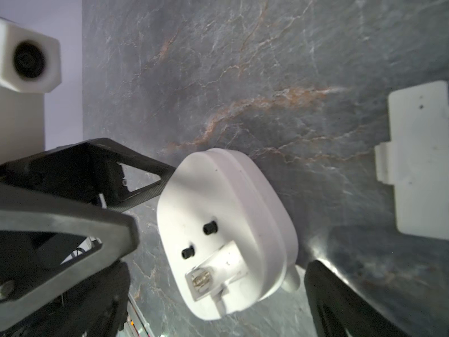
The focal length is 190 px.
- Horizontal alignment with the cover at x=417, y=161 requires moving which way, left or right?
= right
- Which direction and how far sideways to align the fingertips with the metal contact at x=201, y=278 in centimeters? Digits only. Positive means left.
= 0.9
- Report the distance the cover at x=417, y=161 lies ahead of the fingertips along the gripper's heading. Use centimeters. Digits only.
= 0.9
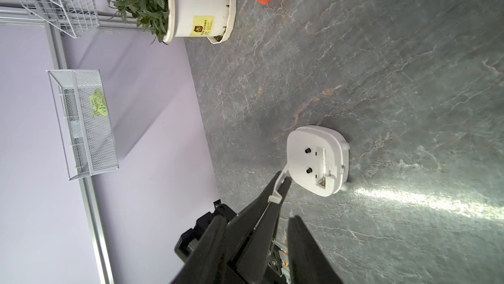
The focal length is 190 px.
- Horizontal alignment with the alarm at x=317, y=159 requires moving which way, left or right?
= right
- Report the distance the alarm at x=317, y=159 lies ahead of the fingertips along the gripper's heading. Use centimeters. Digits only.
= 15.7
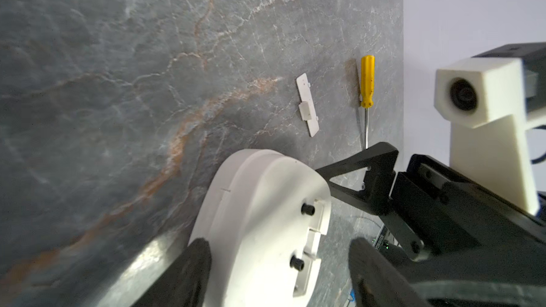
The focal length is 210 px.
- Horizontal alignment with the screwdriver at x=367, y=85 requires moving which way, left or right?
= right
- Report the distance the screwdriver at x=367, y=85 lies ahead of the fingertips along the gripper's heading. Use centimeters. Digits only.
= 22.1
